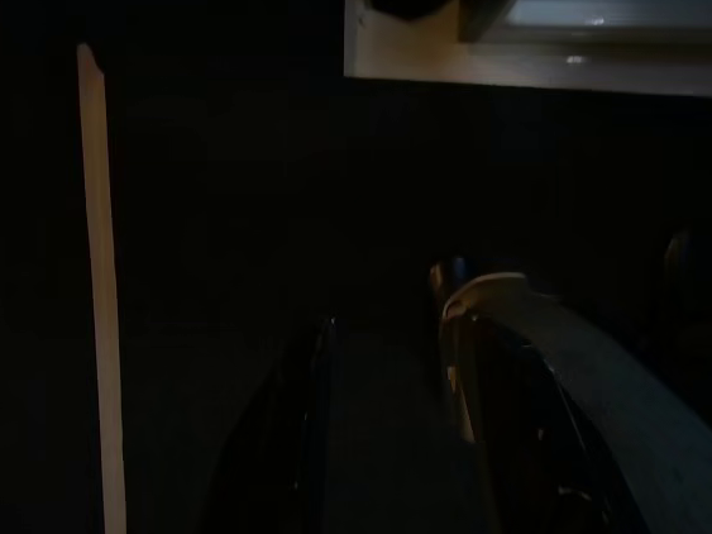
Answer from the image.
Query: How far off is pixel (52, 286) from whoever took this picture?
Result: Approx. 64.3 cm
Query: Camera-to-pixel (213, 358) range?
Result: Approx. 64.2 cm
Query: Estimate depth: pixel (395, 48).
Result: Approx. 56.8 cm
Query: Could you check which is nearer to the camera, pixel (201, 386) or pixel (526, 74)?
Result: Pixel (526, 74)
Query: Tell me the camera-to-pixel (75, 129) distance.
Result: Approx. 61.2 cm
